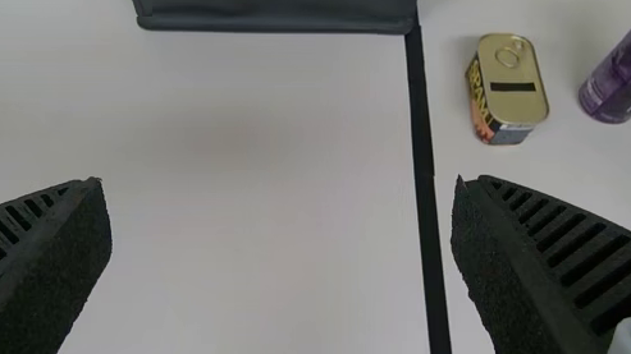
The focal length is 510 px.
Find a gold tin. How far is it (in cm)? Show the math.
Pixel: (508, 96)
Edge pixels: (494, 33), (517, 144)
Apparent size = sqrt((517 - 494)^2 + (144 - 33)^2) = 113 px
Physical size ≈ 10.8 cm
Distance from the camera = focal length * physical size / apparent size = 510 * 10.8 / 113 = 48.7 cm
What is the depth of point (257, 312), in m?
0.42
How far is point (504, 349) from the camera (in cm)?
8.6
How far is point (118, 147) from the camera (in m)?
0.48
